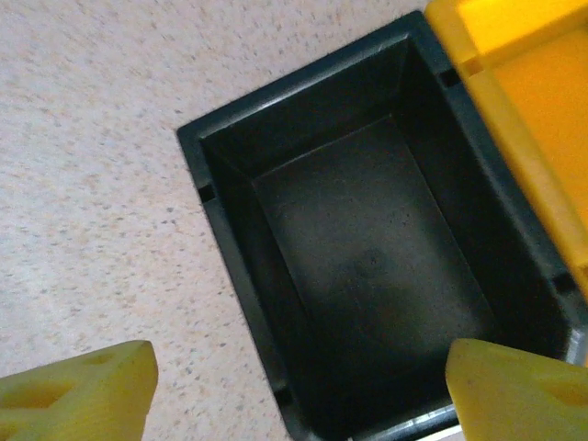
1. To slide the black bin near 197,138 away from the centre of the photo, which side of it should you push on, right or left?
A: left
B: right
B
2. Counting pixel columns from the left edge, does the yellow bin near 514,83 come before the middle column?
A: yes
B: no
B
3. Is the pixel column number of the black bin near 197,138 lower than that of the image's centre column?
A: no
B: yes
B
